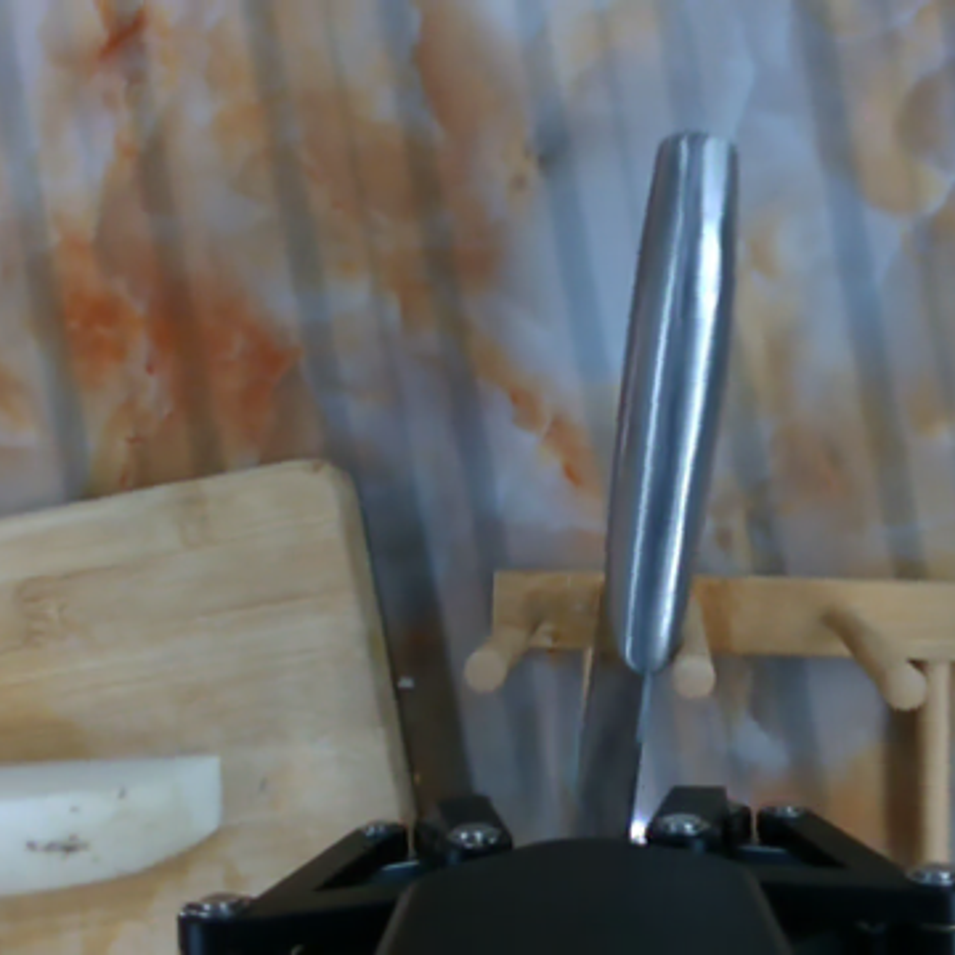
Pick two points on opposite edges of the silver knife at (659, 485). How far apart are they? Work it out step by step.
Physical span: about 2.1 cm
Endpoints: (612, 480), (707, 492)
Span in the image = sqrt((707 - 612)^2 + (492 - 480)^2) = 96 px
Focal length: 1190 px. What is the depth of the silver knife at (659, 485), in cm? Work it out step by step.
Depth = focal length * physical span / span in the image = 1190 * 2.1 / 96 = 26.0 cm
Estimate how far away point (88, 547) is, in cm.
35.0
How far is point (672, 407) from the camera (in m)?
0.258
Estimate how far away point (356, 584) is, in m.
0.346
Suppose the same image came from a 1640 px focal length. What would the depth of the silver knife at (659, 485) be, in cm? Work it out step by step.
Depth = focal length * physical span / span in the image = 1640 * 2.1 / 96 = 35.9 cm
